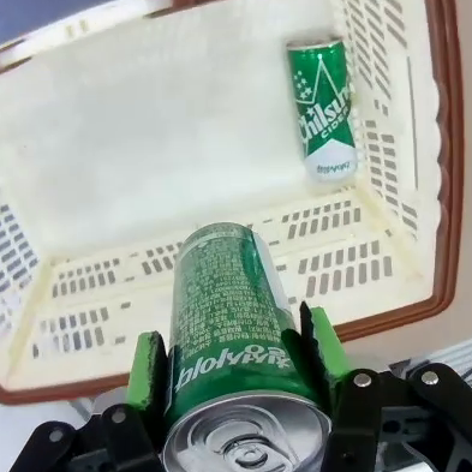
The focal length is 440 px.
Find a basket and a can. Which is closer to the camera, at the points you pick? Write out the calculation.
Basket: pixel (31, 191), depth ≈ 44.6 cm
Can: pixel (316, 59), depth ≈ 34.4 cm
Compare the depths: 34.4 < 44.6
Closer to the camera: can
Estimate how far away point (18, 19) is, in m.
1.124
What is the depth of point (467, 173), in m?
0.461
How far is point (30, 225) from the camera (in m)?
0.460
